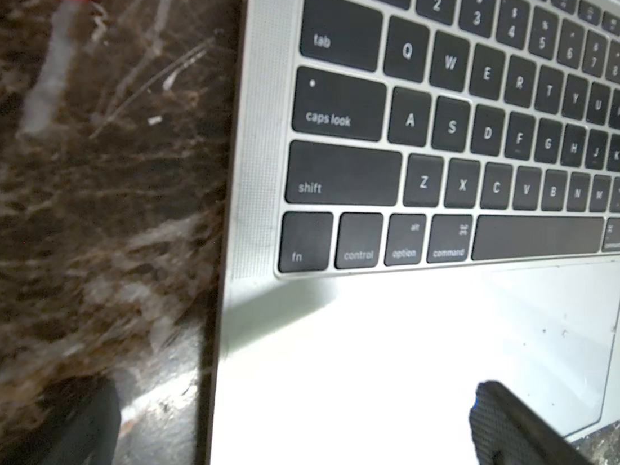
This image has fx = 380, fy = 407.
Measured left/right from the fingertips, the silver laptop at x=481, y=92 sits 3 inches right.
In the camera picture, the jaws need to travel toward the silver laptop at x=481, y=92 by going up.
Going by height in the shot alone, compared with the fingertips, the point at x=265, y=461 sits lower.
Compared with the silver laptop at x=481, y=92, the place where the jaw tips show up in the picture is lower.
